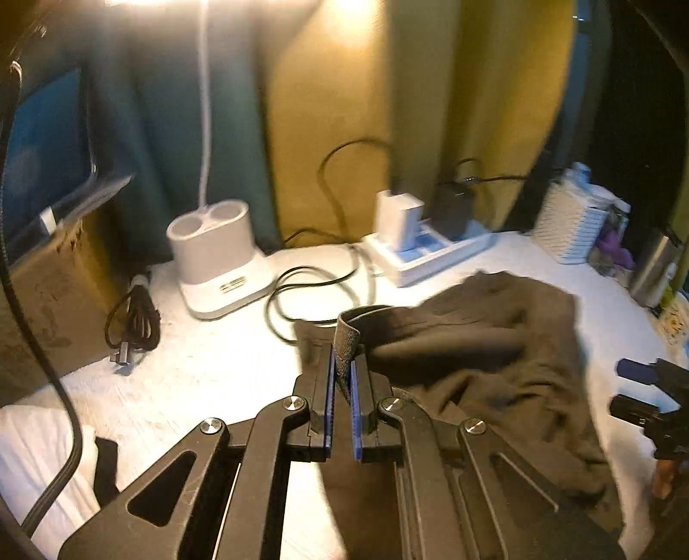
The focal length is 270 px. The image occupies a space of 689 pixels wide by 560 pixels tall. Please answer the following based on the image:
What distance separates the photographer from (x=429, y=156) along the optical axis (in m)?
0.28

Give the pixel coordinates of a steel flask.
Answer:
(655, 272)

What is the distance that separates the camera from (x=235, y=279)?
0.837 ft

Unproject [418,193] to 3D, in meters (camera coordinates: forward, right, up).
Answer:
(0.312, 0.098, 0.117)

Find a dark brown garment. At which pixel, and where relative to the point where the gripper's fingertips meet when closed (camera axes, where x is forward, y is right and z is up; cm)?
(495, 358), offset (4.0, 11.8, -2.1)

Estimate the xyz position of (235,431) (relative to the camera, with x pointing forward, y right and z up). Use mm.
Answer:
(70, -35, -48)

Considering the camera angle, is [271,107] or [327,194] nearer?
[271,107]

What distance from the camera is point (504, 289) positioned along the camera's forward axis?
23.3cm

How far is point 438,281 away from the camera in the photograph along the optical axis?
29.2cm

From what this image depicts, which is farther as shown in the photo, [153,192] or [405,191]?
[405,191]

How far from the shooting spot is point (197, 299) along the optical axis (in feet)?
0.75

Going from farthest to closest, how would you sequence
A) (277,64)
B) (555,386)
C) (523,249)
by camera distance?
(523,249), (277,64), (555,386)

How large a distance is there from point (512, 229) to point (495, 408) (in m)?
0.36

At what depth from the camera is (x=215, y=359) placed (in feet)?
0.65

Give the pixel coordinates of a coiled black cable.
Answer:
(134,323)

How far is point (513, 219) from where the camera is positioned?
364 mm

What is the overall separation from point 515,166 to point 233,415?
0.43 meters

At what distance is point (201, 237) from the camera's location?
219 millimetres

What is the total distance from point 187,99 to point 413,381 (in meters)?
0.29

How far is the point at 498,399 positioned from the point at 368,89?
0.27 m
